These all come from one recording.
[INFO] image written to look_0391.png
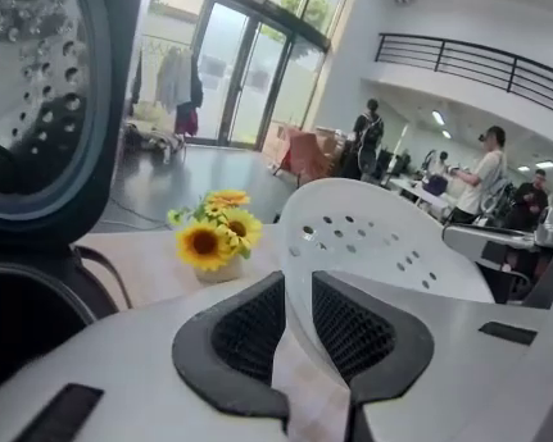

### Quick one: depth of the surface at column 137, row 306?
Approximately 0.31 m.

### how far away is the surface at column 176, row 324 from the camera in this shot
Approximately 0.31 m.

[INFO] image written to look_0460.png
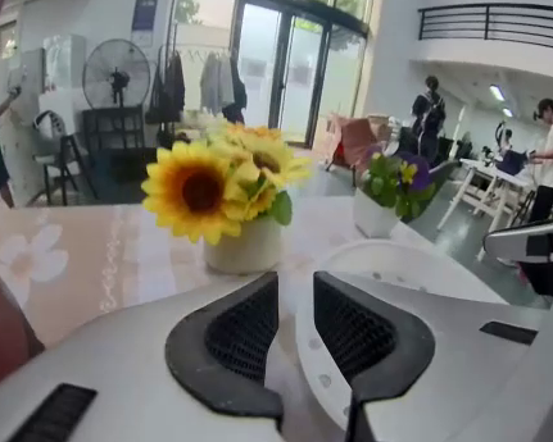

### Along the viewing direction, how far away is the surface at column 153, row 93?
Approximately 1.98 m.

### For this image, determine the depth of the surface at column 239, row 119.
Approximately 2.44 m.

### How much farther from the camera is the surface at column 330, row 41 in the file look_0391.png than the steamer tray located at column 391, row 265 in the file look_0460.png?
2.61 m.

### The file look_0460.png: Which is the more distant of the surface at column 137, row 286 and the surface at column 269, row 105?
The surface at column 269, row 105.

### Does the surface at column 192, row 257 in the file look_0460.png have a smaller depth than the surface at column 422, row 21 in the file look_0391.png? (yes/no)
Yes.

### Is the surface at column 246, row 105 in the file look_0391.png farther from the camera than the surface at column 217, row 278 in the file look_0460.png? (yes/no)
Yes.

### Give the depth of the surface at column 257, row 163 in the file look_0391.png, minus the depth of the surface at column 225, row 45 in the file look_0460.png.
1.11 m.

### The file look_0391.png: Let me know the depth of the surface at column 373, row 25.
Approximately 2.68 m.

